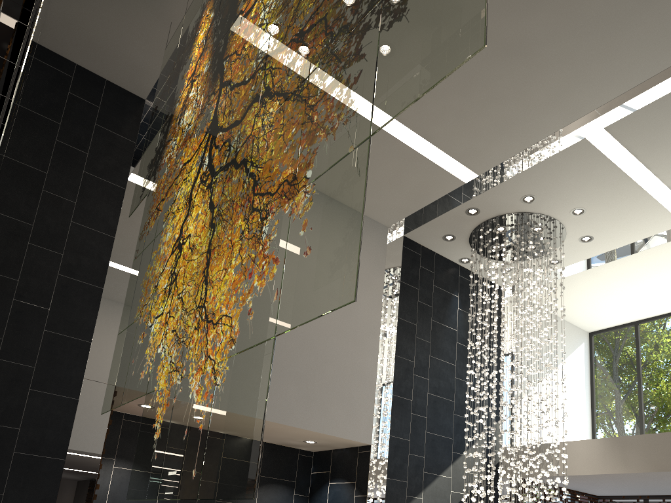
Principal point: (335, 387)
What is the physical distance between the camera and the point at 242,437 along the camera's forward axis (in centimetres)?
201

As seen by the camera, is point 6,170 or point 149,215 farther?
point 6,170

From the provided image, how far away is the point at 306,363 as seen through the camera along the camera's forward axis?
6.80 metres

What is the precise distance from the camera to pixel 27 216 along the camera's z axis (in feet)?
17.0

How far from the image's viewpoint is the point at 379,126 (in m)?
1.75

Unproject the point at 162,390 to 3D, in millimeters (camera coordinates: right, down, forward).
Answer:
(-874, 14, 2851)

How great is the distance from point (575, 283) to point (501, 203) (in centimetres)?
263

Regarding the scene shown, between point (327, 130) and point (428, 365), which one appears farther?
point (428, 365)

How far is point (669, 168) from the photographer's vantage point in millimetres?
6340

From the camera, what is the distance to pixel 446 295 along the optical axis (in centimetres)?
857

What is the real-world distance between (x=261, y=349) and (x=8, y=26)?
116cm

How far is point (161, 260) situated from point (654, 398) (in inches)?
358

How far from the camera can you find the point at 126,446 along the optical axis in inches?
261

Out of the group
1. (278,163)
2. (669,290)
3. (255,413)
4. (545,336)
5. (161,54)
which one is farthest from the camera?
(545,336)

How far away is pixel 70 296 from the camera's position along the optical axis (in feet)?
17.3

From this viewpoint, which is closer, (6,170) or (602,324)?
(6,170)

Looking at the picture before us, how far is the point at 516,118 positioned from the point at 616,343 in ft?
19.9

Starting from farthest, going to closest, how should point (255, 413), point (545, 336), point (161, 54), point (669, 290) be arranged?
point (545, 336) > point (669, 290) > point (161, 54) > point (255, 413)

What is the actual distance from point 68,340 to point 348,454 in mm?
3754

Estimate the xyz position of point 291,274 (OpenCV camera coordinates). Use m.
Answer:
(-0.16, -0.40, 2.00)

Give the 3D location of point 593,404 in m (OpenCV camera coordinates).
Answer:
(4.81, 0.32, 10.54)

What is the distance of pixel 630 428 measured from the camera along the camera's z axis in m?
9.90

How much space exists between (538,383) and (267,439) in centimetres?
353
